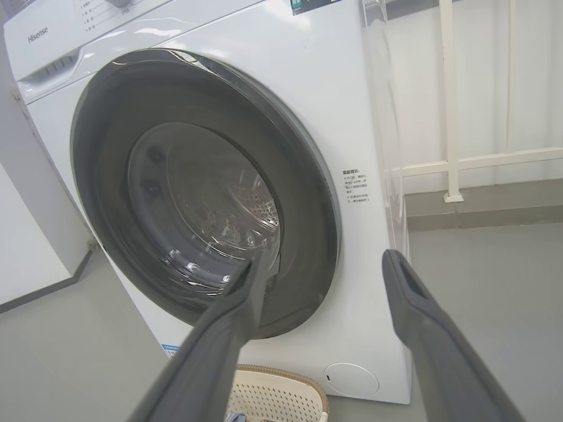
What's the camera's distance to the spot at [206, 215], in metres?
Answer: ~0.541 metres
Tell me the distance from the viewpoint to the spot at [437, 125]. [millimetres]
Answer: ~953 millimetres
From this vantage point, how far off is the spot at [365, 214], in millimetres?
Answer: ~364 millimetres
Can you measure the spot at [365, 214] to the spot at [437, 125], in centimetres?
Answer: ~79.4 centimetres
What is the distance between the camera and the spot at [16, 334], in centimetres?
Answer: ~121.8 centimetres
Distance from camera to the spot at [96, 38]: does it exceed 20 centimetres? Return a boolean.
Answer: True
